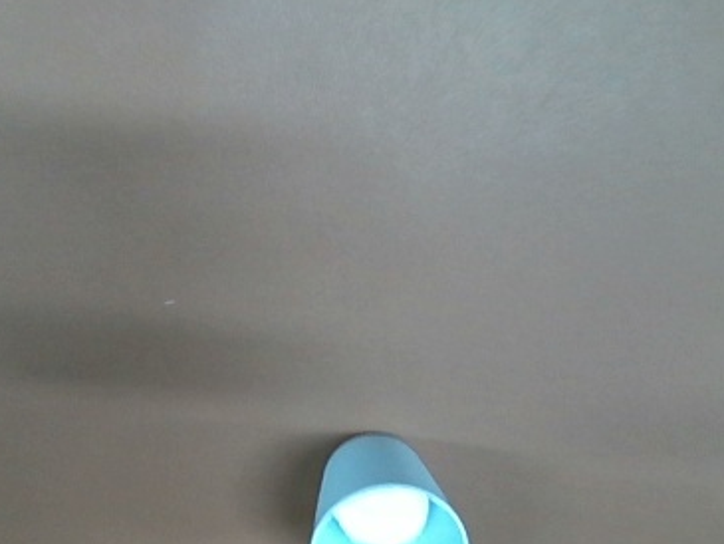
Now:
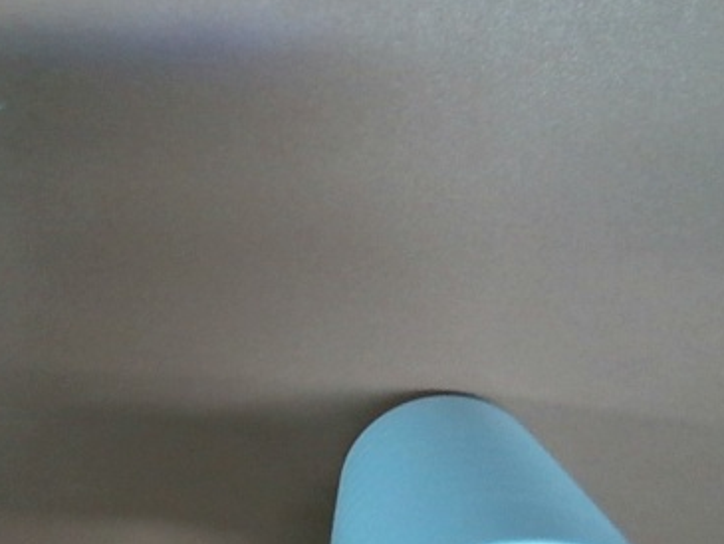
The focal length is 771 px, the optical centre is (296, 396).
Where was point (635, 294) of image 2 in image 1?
[471, 385]
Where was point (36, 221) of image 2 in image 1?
[194, 348]
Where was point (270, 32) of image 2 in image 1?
[304, 273]
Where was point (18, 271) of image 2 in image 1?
[183, 370]
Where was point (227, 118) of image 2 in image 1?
[284, 306]
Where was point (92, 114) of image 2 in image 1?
[224, 303]
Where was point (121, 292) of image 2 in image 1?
[231, 381]
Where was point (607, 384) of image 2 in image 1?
[462, 427]
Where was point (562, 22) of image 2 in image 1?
[429, 271]
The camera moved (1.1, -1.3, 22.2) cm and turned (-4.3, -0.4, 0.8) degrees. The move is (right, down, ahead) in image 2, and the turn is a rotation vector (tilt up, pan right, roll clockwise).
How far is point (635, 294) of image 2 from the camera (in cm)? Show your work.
Same point in image 1: (471, 385)
Lens distortion: small
With the camera's turn undone = (471, 385) rotated by (4.3, 0.4, -0.8) degrees = (477, 324)
Disparity in x = 477 - 635 = -158 px
Pixels from centre = 477 - 296 = 181 px
Depth = (focal length × move right - pixels from centre × move ahead) / disparity = (771 × 1.1 - 181 × 22.2) / (-158) = (848.1 - 4018.2) / (-158) = -3170.1 / (-158) = 20.1 cm
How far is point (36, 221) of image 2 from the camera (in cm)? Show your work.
Same point in image 1: (194, 348)
Lens distortion: small
With the camera's turn undone = (194, 348) rotated by (4.3, 0.4, -0.8) degrees = (198, 291)
Disparity in x = 198 - 36 = 162 px
Pixels from centre = 198 - 296 = -98 px
Depth = (focal length × move right - pixels from centre × move ahead) / disparity = (771 × 1.1 - (-98) × 22.2) / 162 = (848.1 - (-2175.6)) / 162 = 3023.7 / 162 = 18.7 cm
